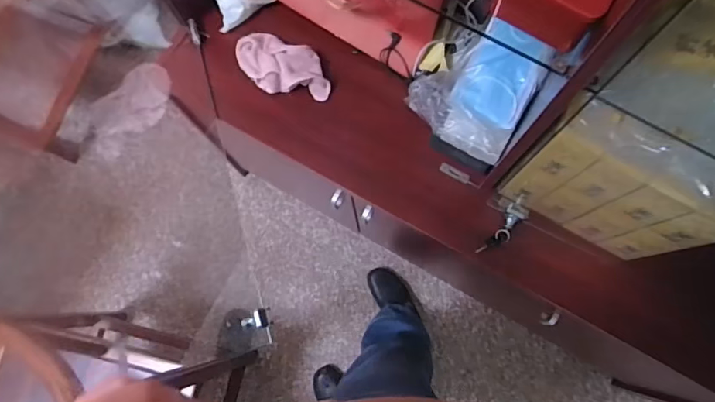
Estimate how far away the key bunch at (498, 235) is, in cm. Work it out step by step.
Endpoints: (512, 213), (478, 253)
True size ~ 8.1 cm
Size in pixels = sqrt((512 - 478)**2 + (253 - 213)**2) = 52 px
Focal length ~ 480 px
Distance from the camera = focal length * true size / size in pixels = 480 * 8.1 / 52 = 74.8 cm
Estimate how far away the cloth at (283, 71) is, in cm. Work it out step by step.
Endpoints: (235, 54), (331, 84)
True size ~ 16.7 cm
Size in pixels = sqrt((331 - 235)**2 + (84 - 54)**2) = 101 px
Distance from the camera = focal length * true size / size in pixels = 480 * 16.7 / 101 = 79.4 cm
